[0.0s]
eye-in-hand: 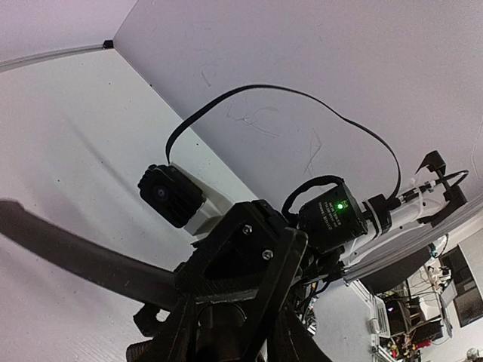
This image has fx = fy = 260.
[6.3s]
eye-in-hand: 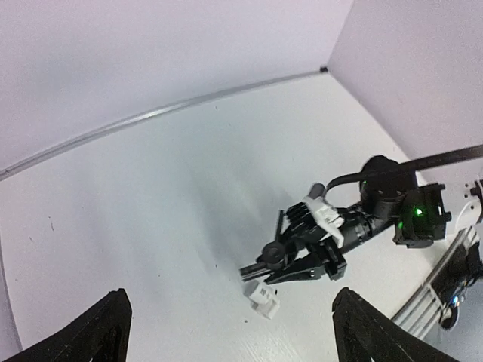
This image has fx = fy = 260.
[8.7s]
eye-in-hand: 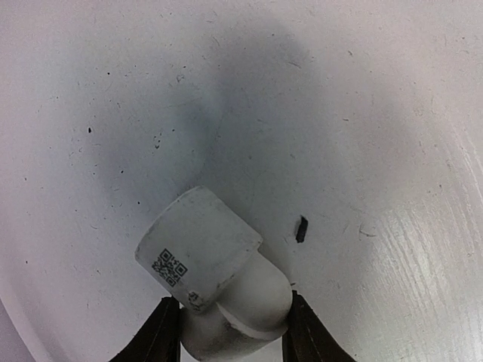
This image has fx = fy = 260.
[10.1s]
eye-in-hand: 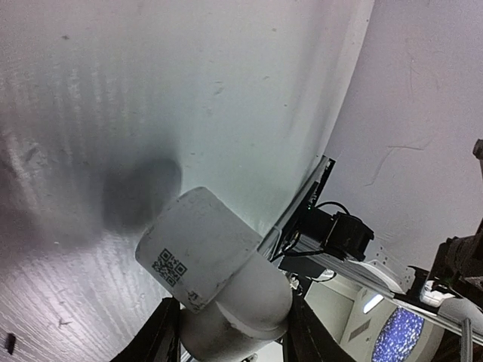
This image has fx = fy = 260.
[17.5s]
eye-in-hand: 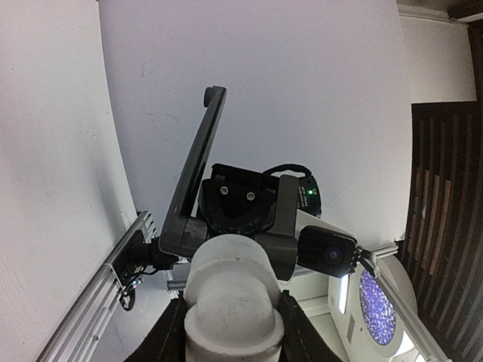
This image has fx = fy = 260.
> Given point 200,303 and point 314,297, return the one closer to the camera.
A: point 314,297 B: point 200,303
B
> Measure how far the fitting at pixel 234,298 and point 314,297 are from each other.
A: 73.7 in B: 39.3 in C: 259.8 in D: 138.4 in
C
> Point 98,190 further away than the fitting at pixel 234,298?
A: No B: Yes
B
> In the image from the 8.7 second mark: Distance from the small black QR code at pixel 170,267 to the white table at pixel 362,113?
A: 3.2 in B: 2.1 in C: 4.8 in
A
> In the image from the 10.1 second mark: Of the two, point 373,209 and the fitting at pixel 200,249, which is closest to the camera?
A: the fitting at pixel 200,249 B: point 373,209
A
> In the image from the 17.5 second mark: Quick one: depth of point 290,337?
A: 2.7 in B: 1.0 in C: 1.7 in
A
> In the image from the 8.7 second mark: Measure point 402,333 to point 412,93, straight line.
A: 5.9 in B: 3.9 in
B
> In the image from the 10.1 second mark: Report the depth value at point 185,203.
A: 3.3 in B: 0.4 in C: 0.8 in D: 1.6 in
A
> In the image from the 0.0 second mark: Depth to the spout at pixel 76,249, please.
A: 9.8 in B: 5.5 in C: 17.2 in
B
